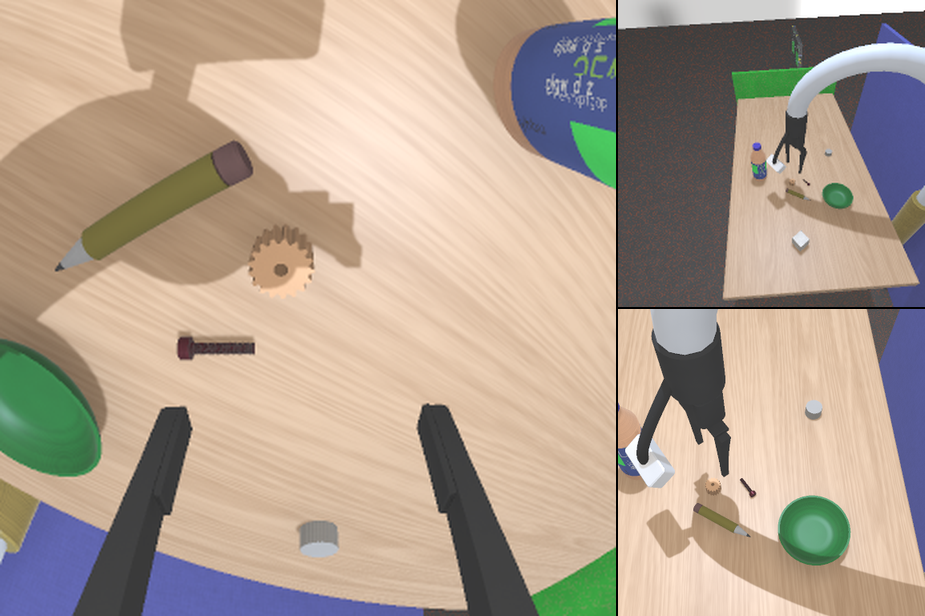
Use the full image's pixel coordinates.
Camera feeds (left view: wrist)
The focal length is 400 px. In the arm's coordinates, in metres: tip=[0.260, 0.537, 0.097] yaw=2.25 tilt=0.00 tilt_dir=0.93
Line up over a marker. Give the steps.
Marker: at (161, 202)
Going straight down, the gripper lands at: (303, 278)
Error right in the picture ≈ -0.051 m
Error up in the picture ≈ 0.040 m
Picture right, in the arm's axes = (cos(yaw), sin(yaw)) = (cos(2.25), sin(2.25)) = (-0.628, 0.778)
Picture up, in the arm's axes = (-sin(yaw), cos(yaw)) = (-0.778, -0.628)
Move = error right × picture right + error up × picture up = -0.051 × (-0.628, 0.778) + 0.040 × (-0.778, -0.628) = (0.001, -0.065) m
Target = tip + move = (0.260, 0.537) + (0.001, -0.065) = (0.261, 0.472) m
Length of the move = √(0.001² + (-0.065)²) = 0.065 m
Lined up before moving (within 0.02 m)? 0.065 ≥ 0.02, so no
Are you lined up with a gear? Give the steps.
Gear: at (281, 254)
Going straight down, the gripper lands at: (303, 278)
Error right in the picture ≈ -0.008 m
Error up in the picture ≈ 0.019 m
Picture right, in the arm's axes = (cos(yaw), sin(yaw)) = (cos(2.25), sin(2.25)) = (-0.628, 0.778)
Picture up, in the arm's axes = (-sin(yaw), cos(yaw)) = (-0.778, -0.628)
Move = error right × picture right + error up × picture up = -0.008 × (-0.628, 0.778) + 0.019 × (-0.778, -0.628) = (-0.010, -0.018) m
Target = tip + move = (0.260, 0.537) + (-0.010, -0.018) = (0.250, 0.519) m
Length of the move = √((-0.010)² + (-0.018)²) = 0.021 m
Lined up (within 0.02 m)? 0.021 ≥ 0.02, so no
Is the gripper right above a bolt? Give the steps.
Bolt: at (211, 347)
Going straight down, the gripper lands at: (303, 278)
Error right in the picture ≈ -0.043 m
Error up in the picture ≈ -0.031 m
Picture right, in the arm's axes = (cos(yaw), sin(yaw)) = (cos(2.25), sin(2.25)) = (-0.628, 0.778)
Picture up, in the arm's axes = (-sin(yaw), cos(yaw)) = (-0.778, -0.628)
Move = error right × picture right + error up × picture up = -0.043 × (-0.628, 0.778) + (-0.031) × (-0.778, -0.628) = (0.051, -0.014) m
Target = tip + move = (0.260, 0.537) + (0.051, -0.014) = (0.311, 0.523) m
Length of the move = √(0.051² + (-0.014)²) = 0.053 m
Lined up (within 0.02 m)? 0.053 ≥ 0.02, so no
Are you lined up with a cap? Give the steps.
Cap: at (320, 539)
Going straight down, the gripper lands at: (303, 278)
Error right in the picture ≈ 0.010 m
Error up in the picture ≈ -0.204 m
Picture right, in the arm's axes = (cos(yaw), sin(yaw)) = (cos(2.25), sin(2.25)) = (-0.628, 0.778)
Picture up, in the arm's axes = (-sin(yaw), cos(yaw)) = (-0.778, -0.628)
Move = error right × picture right + error up × picture up = 0.010 × (-0.628, 0.778) + (-0.204) × (-0.778, -0.628) = (0.152, 0.136) m
Target = tip + move = (0.260, 0.537) + (0.152, 0.136) = (0.412, 0.673) m
Length of the move = √(0.152² + 0.136²) = 0.204 m
Lined up (within 0.02 m)? 0.204 ≥ 0.02, so no
